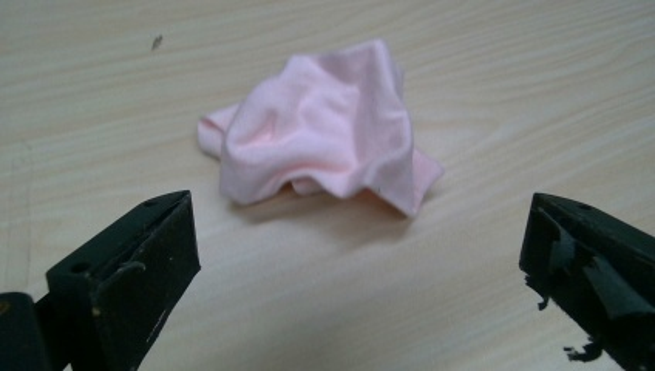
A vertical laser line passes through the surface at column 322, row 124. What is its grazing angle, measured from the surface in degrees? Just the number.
73

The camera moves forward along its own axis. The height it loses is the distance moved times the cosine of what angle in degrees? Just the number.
31

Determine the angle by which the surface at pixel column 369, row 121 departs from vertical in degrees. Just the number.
46

